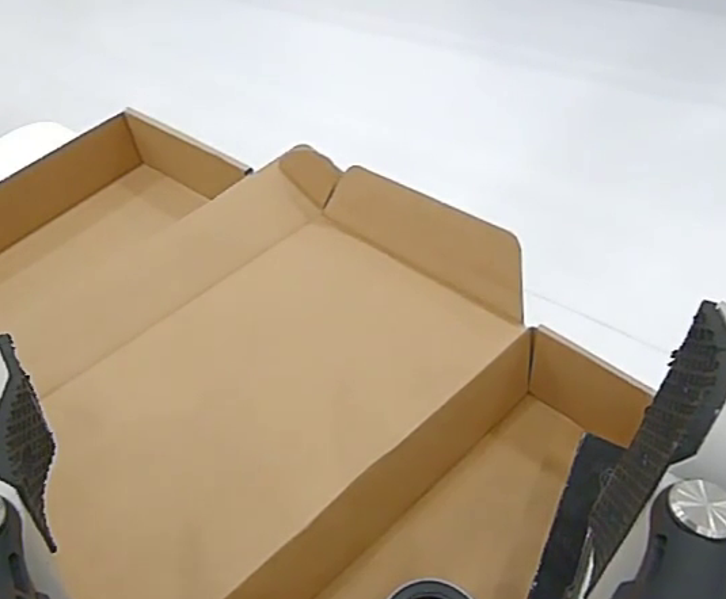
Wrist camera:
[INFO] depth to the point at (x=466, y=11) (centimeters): 233.4
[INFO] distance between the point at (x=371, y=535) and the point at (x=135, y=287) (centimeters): 24.6
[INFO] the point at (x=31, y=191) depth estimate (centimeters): 64.1
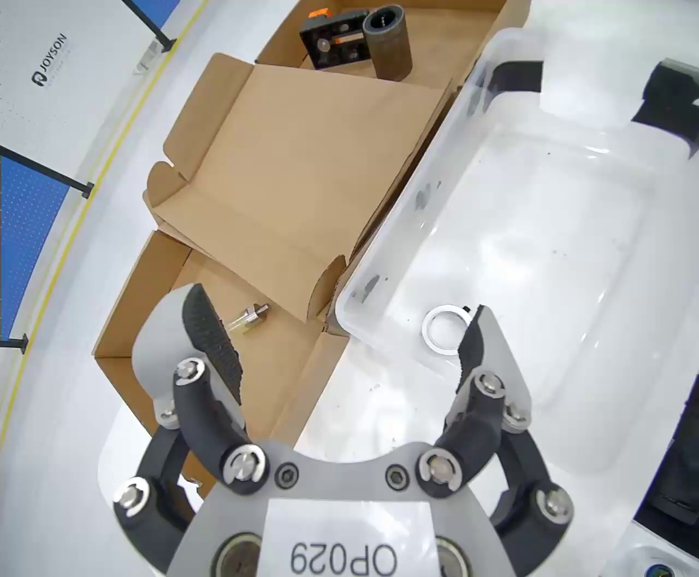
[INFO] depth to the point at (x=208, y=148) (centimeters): 37.5
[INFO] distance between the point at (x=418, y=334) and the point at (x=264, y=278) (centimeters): 17.0
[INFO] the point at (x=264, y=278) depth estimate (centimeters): 26.9
